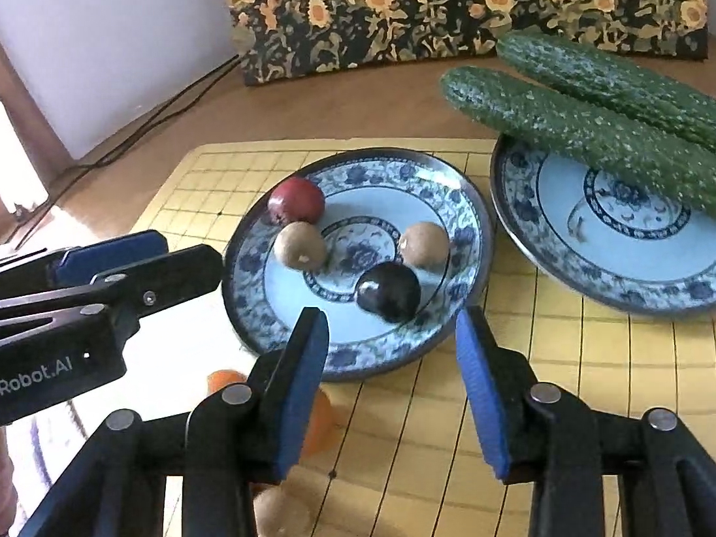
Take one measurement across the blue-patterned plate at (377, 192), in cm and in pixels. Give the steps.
True size ≈ 14.4 cm
Edges: (231, 320), (485, 207)
Apparent size = √((485 − 231)² + (320 − 207)²) = 278 px
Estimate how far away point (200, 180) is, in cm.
30.6
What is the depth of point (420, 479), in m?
0.136
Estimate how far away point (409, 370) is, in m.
0.170
